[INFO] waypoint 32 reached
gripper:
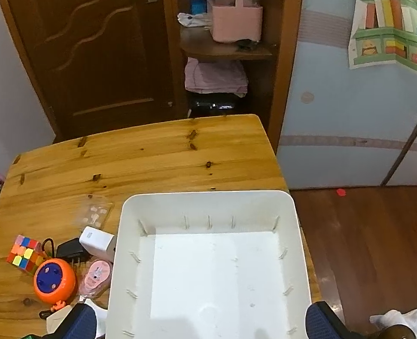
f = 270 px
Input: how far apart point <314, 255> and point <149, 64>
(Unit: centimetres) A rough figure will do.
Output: 132
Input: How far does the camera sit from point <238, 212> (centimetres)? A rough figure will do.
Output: 40
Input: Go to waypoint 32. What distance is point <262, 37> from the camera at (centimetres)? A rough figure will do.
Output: 88
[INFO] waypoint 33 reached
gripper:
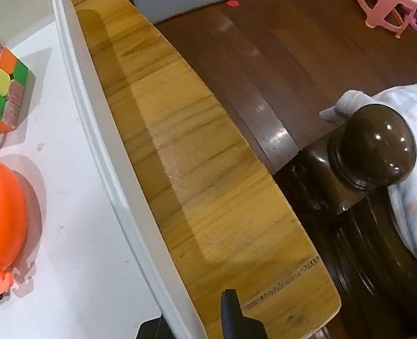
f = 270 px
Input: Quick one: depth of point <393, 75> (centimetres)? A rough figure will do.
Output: 102
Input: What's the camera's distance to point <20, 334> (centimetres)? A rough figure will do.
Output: 12
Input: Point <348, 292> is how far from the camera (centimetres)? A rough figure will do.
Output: 53
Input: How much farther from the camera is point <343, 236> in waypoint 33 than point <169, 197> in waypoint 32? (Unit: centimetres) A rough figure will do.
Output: 11
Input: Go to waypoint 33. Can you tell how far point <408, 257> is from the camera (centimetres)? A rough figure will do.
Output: 34
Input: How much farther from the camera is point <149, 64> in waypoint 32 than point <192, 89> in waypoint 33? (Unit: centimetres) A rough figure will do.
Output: 125
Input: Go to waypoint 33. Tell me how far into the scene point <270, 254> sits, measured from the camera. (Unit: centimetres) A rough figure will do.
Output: 15
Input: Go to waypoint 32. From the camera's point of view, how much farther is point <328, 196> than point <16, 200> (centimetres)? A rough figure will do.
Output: 81
